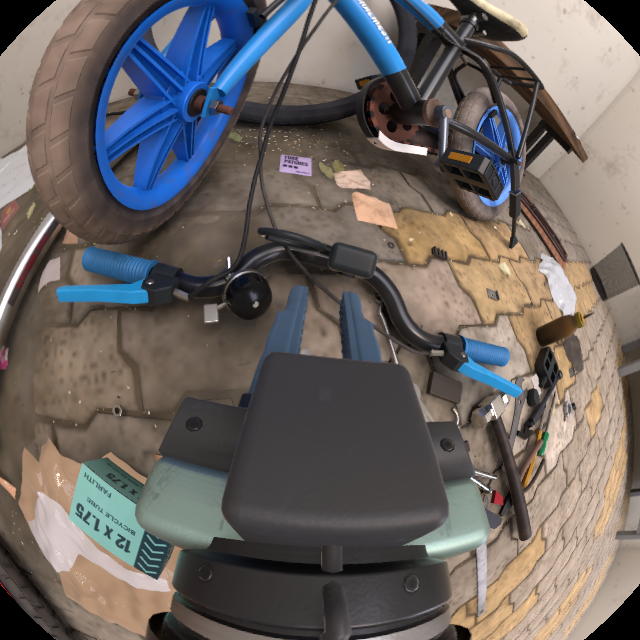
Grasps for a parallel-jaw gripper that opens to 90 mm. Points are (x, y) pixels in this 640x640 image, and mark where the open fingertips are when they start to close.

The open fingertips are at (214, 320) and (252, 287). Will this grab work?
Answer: No

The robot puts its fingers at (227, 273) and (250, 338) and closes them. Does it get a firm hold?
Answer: Yes

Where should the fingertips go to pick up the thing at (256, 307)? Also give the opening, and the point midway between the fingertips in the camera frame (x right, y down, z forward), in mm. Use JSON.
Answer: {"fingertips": [[196, 298], [280, 306]], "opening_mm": 81, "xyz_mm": [-77, -16, 225]}

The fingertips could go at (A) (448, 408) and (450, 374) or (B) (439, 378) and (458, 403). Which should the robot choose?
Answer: A

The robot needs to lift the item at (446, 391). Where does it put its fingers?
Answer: [[439, 408], [445, 369]]

